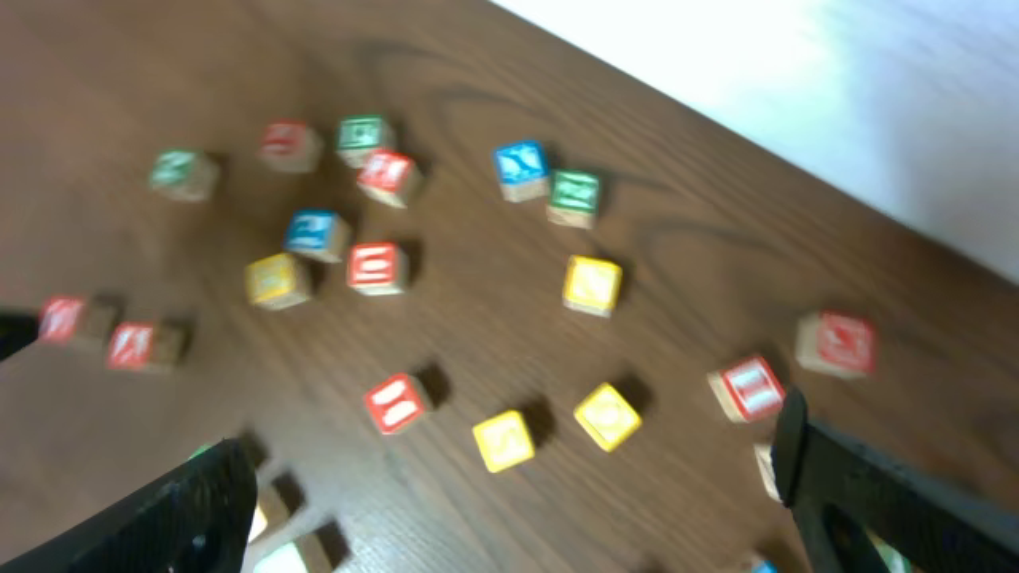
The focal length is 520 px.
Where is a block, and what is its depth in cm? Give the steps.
Pixel: (593, 272)
Edge pixels: (565, 280), (618, 291)
Size in pixels = sqrt((618 - 565)^2 + (291 - 280)^2) = 54 px
Physical size ≈ 3.5 cm
Distance = focal length * physical size / size in pixels = 520 * 3.5 / 54 = 33.7 cm
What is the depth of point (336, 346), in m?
0.385
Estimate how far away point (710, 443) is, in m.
0.334
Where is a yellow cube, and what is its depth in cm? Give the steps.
Pixel: (607, 414)
Edge pixels: (587, 397), (626, 437)
Size in pixels = sqrt((626 - 587)^2 + (437 - 397)^2) = 56 px
Physical size ≈ 3.3 cm
Distance = focal length * physical size / size in pixels = 520 * 3.3 / 56 = 30.6 cm
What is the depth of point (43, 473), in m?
0.390
